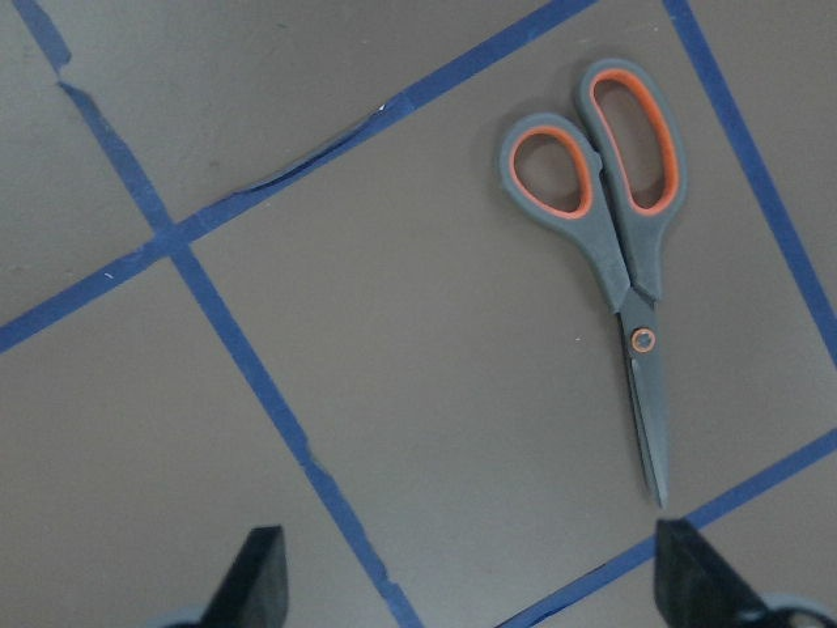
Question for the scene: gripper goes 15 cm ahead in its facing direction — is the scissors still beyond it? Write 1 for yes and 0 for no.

0

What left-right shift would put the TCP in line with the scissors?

7.3 cm right

